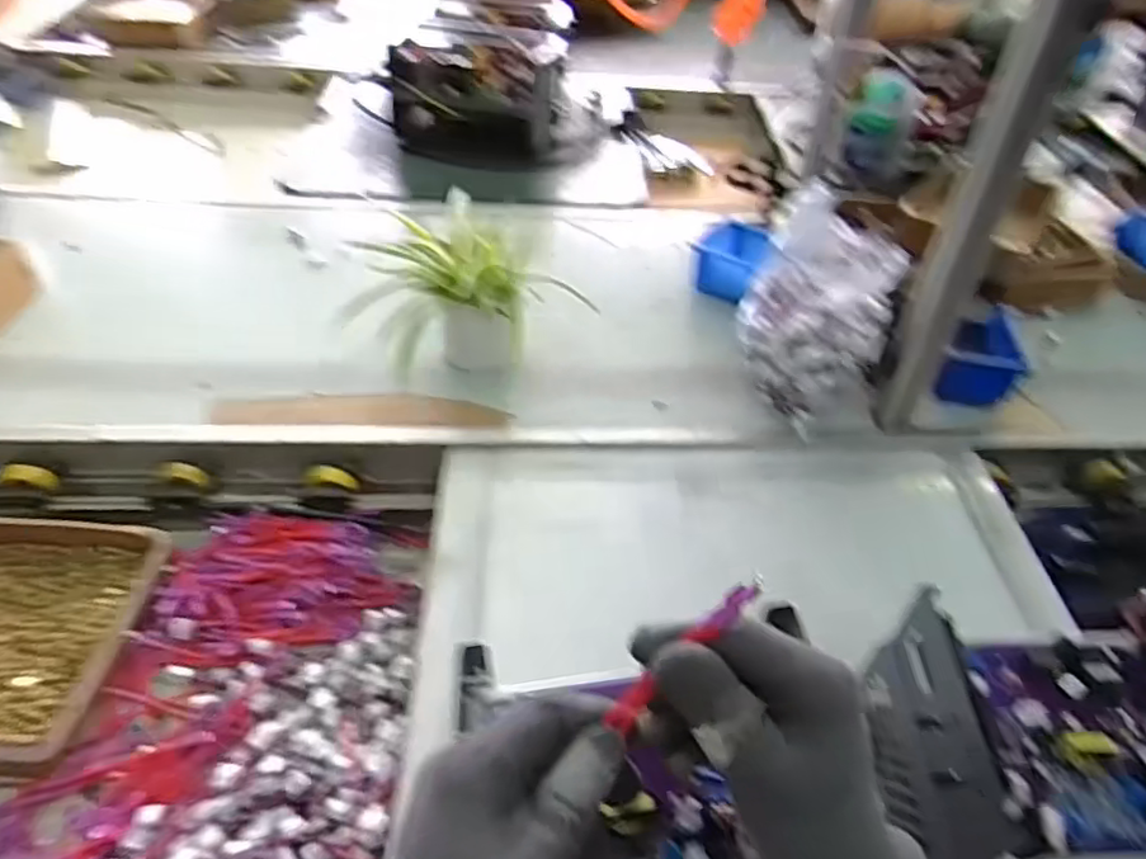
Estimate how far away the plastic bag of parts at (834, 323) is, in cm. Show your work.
Edges: (881, 235), (793, 429)
Actual span ≈ 24.2 cm
Apparent span = √((881 − 793)² + (429 − 235)²) = 213 px
Focal length ≈ 760 px
Distance from the camera = focal length × actual span ÷ apparent span = 760 × 24.2 ÷ 213 = 86.3 cm
